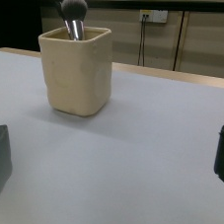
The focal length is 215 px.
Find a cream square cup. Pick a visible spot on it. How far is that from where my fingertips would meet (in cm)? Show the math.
Where the fingertips would meet: pixel (110, 134), depth ≈ 11.2 cm
Cream square cup: pixel (76, 69), depth ≈ 26.6 cm
Forward = object depth − fingertip depth = 26.6 − 11.2 = 15.4 cm
Right of the fingertips ≈ -2.9 cm
Down from the fingertips ≈ -6.9 cm
Distance = √(forward² + right² + down²) = √(15.4² + (-2.9)² + (-6.9)²) = 17.1 cm
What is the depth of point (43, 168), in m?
0.233
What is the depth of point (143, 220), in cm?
17.9
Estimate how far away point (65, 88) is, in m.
0.290
